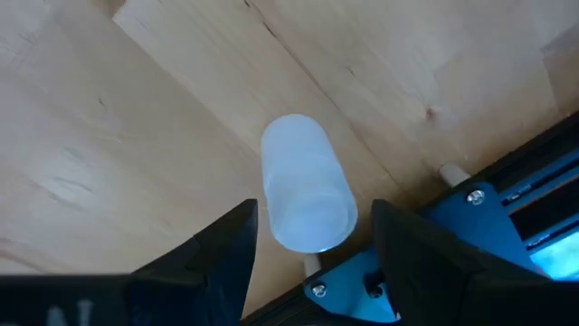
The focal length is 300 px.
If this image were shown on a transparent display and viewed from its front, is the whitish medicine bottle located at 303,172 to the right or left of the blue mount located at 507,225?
Left.
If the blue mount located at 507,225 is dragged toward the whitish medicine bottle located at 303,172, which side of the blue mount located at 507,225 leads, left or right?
Left.
